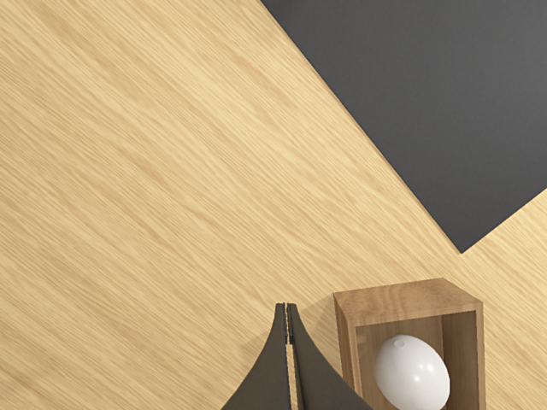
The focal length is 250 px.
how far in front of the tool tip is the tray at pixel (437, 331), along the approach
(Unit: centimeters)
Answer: 8.4 cm
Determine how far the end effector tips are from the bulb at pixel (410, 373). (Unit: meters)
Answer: 0.132 m
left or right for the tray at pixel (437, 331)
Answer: Right
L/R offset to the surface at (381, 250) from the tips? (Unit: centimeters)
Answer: Right 9.5 cm
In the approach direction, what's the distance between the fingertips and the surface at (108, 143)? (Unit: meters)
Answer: 0.095 m
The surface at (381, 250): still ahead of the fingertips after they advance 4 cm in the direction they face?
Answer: Yes
